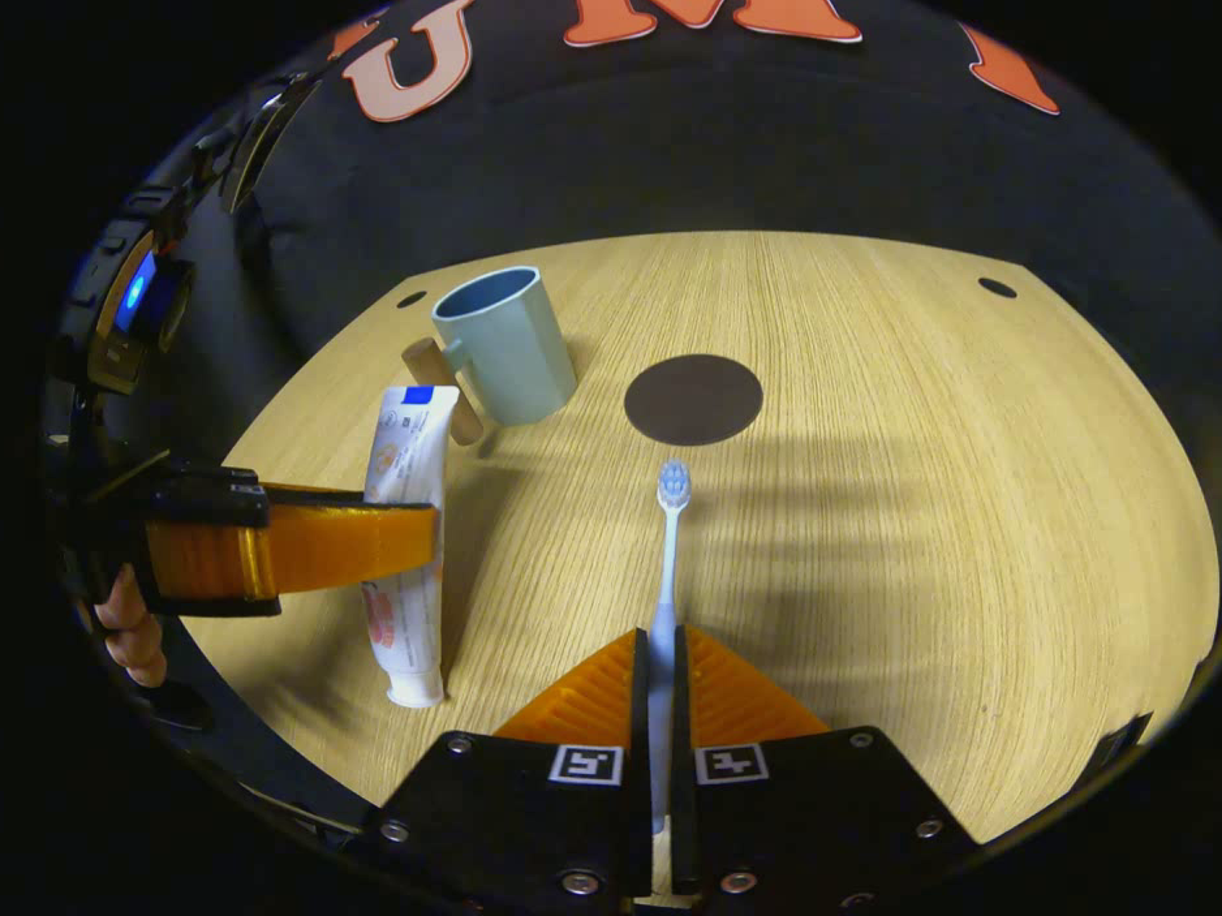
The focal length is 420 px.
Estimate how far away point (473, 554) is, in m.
0.20
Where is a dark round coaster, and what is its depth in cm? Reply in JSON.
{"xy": [693, 396], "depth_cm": 25.9}
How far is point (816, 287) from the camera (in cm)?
34.3
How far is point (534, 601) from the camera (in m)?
0.18
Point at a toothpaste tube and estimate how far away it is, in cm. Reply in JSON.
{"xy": [409, 442], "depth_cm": 15.0}
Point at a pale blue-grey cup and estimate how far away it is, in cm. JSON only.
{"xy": [497, 321], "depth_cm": 20.7}
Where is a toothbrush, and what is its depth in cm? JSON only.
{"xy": [676, 477], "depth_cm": 17.7}
